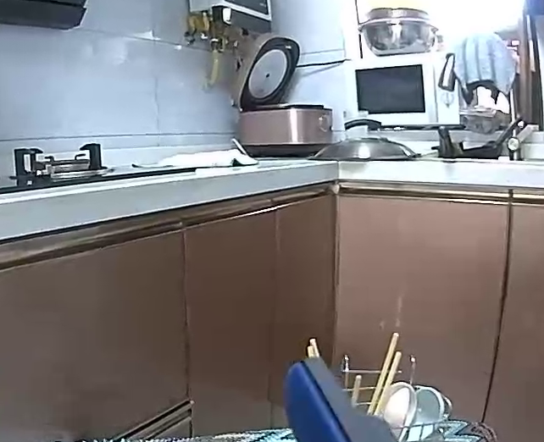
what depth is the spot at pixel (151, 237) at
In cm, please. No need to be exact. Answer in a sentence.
The camera is separated from the spot at pixel (151, 237) by 74 cm.
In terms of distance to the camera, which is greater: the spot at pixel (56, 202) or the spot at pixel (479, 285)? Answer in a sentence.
Checking the spot at pixel (56, 202) against the spot at pixel (479, 285), the farther from the camera turns out to be the spot at pixel (479, 285).
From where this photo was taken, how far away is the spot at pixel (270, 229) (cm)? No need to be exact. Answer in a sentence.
Looking through the camera, the spot at pixel (270, 229) is about 104 cm away.
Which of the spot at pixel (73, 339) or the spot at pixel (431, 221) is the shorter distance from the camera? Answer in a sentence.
Between the spot at pixel (73, 339) and the spot at pixel (431, 221), the one more in the foreground is the spot at pixel (73, 339).
